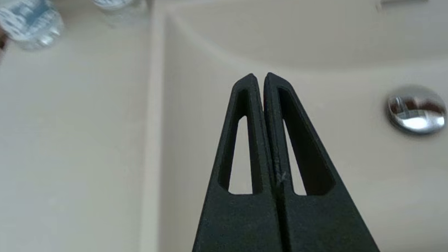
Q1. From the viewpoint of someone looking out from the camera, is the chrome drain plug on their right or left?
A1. right

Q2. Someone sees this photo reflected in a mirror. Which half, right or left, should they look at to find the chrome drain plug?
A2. left

